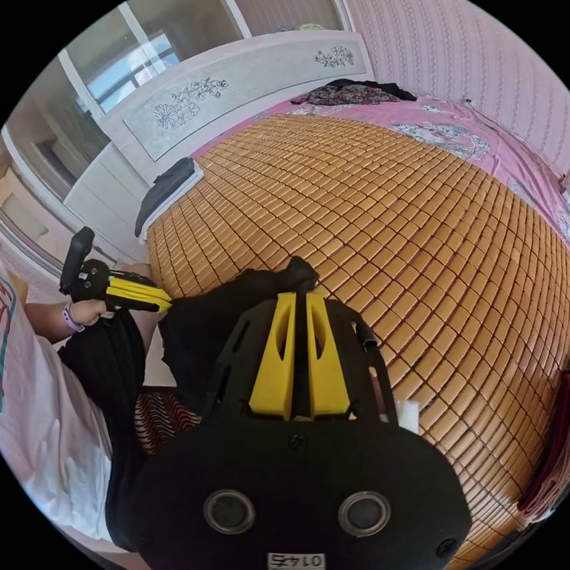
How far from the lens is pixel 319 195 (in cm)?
33.7

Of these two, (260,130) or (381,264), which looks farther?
(260,130)

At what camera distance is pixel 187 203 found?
0.502 meters

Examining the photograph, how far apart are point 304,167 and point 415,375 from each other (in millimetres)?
452

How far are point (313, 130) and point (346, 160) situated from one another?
27.3 centimetres

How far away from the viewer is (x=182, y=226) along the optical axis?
1.446ft

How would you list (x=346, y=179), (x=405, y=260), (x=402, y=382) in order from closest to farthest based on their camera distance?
(x=402, y=382), (x=405, y=260), (x=346, y=179)

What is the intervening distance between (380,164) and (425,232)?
0.209m

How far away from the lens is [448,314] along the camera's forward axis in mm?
181

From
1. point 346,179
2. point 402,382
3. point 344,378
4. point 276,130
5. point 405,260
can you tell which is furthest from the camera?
point 276,130

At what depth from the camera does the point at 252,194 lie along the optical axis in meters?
0.400

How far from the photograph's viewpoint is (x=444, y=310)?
18.5 cm

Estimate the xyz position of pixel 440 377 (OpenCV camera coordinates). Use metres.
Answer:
(0.175, 0.104, 0.152)

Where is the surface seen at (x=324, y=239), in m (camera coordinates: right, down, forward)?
(0.061, -0.071, 0.286)

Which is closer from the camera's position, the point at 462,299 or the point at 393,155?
the point at 462,299

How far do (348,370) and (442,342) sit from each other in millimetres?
194

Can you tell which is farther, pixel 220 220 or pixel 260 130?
pixel 260 130

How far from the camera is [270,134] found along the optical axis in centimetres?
58.8

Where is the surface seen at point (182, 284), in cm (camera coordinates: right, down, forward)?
(-19.9, -0.2, 34.0)

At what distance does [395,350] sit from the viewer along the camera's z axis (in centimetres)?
18.6

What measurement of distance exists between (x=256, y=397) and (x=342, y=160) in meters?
0.475

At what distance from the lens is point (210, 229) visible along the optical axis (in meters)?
0.388

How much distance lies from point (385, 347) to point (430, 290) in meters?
0.101
